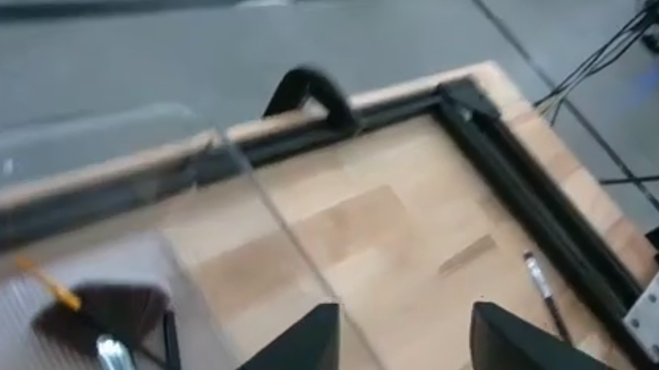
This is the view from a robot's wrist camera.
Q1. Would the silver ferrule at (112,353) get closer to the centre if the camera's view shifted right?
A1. no

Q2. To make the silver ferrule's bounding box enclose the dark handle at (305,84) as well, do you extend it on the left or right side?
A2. right

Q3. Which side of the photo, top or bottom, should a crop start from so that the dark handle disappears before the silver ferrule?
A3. top

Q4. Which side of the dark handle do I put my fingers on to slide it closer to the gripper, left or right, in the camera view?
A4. left

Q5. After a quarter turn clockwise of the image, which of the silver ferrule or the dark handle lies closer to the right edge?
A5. the dark handle

